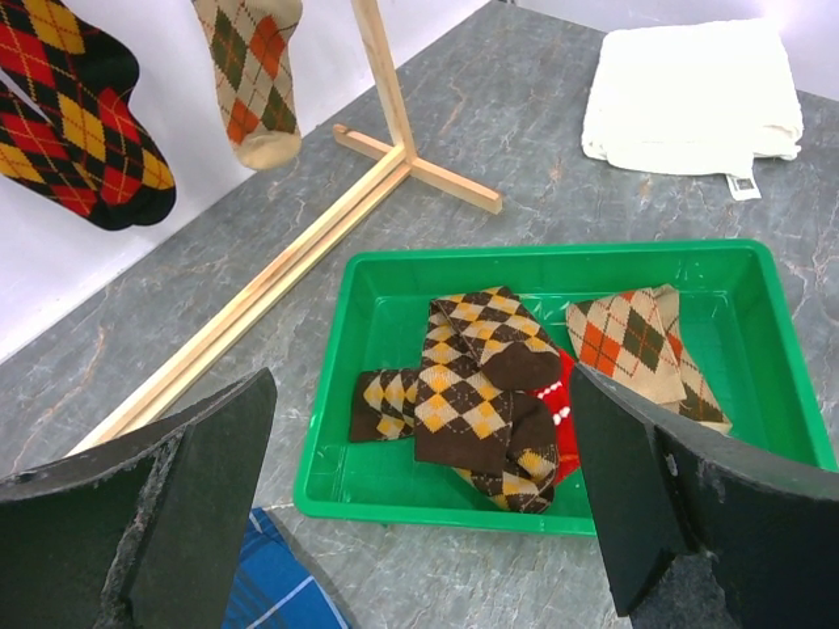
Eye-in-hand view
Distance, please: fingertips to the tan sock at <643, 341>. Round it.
0.33m

